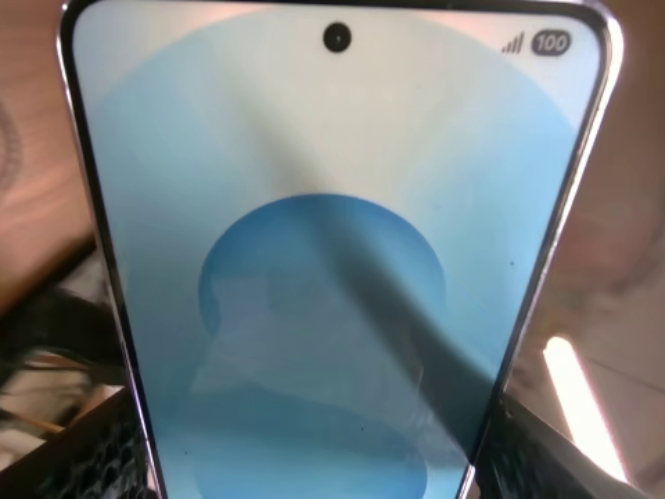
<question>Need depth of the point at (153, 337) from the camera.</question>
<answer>77 millimeters</answer>
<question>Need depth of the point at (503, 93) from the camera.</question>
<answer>62 millimeters</answer>
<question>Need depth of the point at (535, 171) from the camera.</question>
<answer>67 millimeters</answer>
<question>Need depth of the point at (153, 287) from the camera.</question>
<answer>73 millimeters</answer>
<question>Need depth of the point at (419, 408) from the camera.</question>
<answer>85 millimeters</answer>
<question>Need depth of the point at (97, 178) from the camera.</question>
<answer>66 millimeters</answer>
